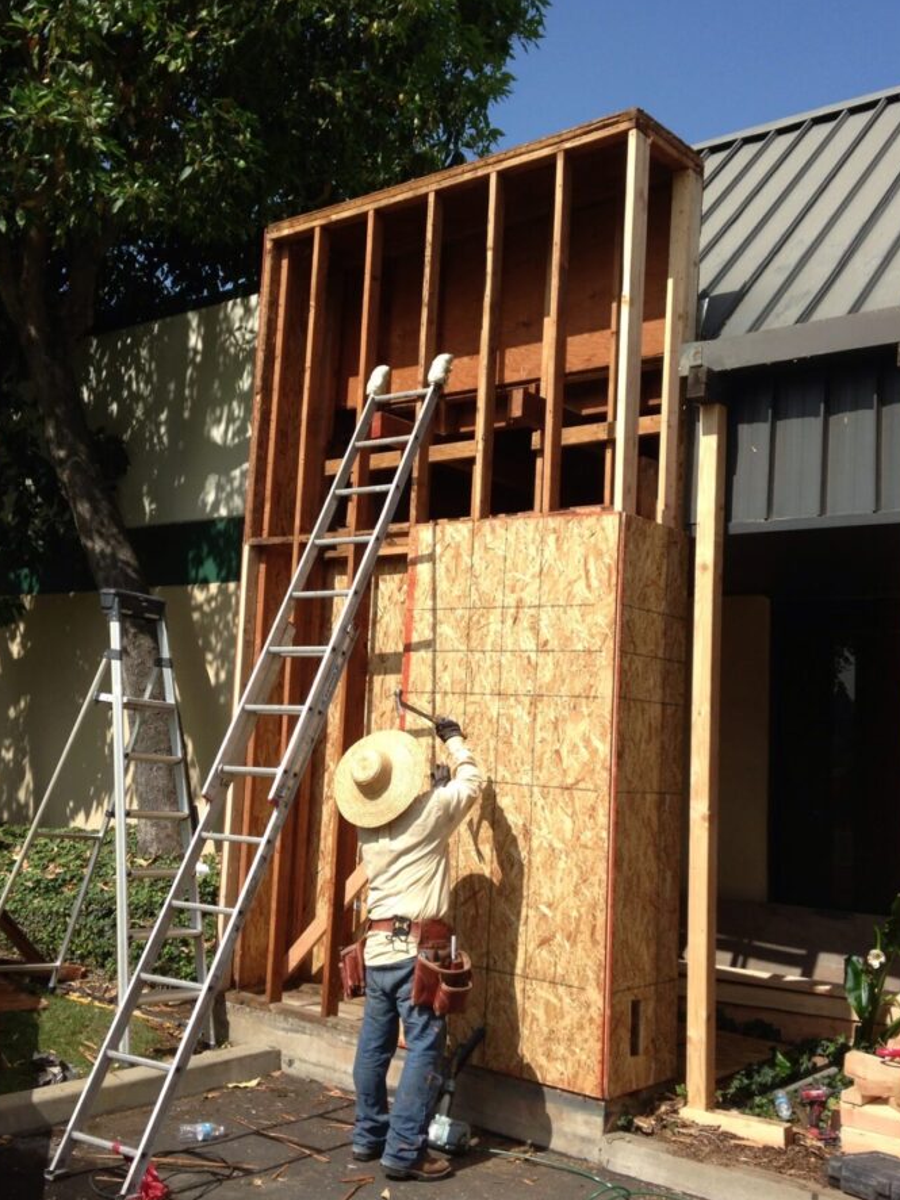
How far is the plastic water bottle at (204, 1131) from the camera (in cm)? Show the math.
Opposite edges: (178, 1133), (225, 1132)
Physical span ~ 25.8 cm
Apparent span = sqrt((225 - 178)**2 + (1133 - 1132)**2) = 47 px
Focal length ~ 1250 px
Distance = focal length * physical span / apparent span = 1250 * 25.8 / 47 = 686.2 cm
